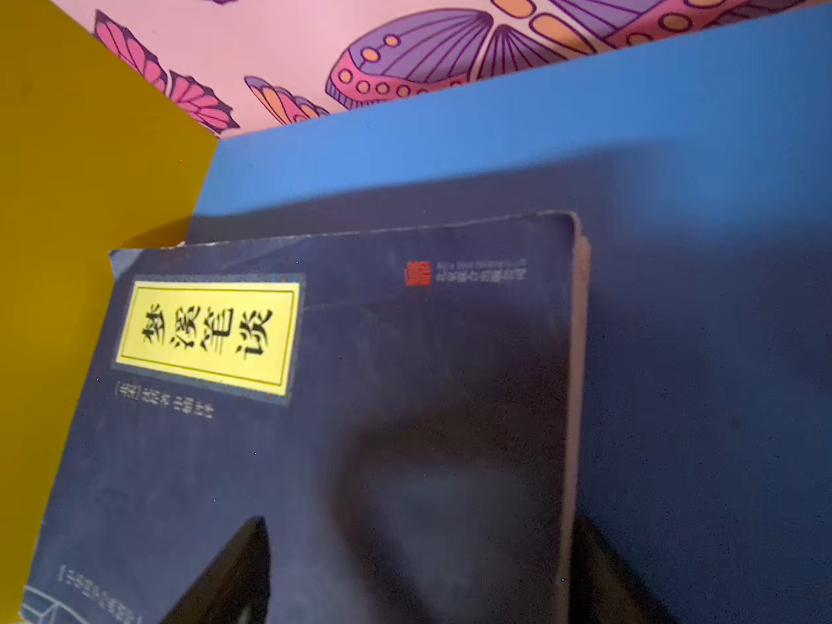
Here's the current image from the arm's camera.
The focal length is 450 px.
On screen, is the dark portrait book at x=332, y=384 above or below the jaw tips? In the picture, the dark portrait book at x=332, y=384 is above the jaw tips.
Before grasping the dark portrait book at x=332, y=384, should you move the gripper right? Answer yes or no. No
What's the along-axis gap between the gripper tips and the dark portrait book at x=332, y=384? That'd be 3 centimeters.
